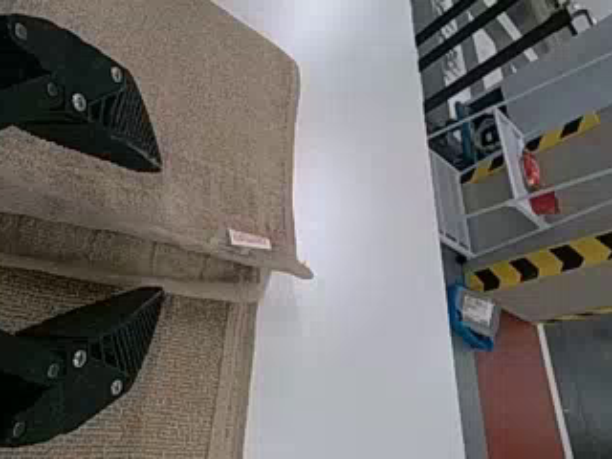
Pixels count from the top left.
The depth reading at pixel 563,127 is 2.04 m.
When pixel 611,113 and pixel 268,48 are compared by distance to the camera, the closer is pixel 268,48.
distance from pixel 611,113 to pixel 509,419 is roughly 1.52 m
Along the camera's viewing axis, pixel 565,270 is 1.85 m out.
